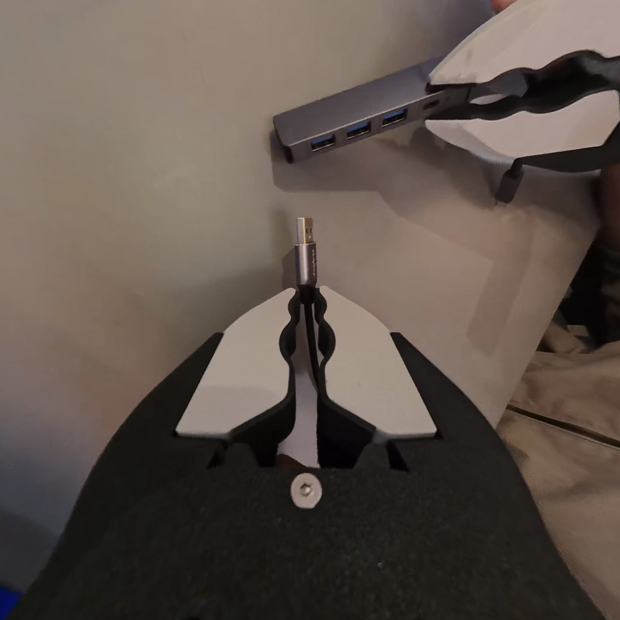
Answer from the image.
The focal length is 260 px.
distance from camera to the grey USB hub at [362, 117] = 12.6 centimeters
the small plug at [508, 182] camera distance = 21.2 centimeters
the grey table at [134, 168] distance to camera = 12.6 centimeters
farther one between the spot at pixel [501, 91] and the spot at pixel [252, 224] = The spot at pixel [501, 91]
the spot at pixel [507, 254] camera range = 23.6 centimeters
the spot at pixel [30, 214] distance from viewpoint = 11.2 centimeters
camera range to the spot at pixel [130, 325] = 12.7 centimeters
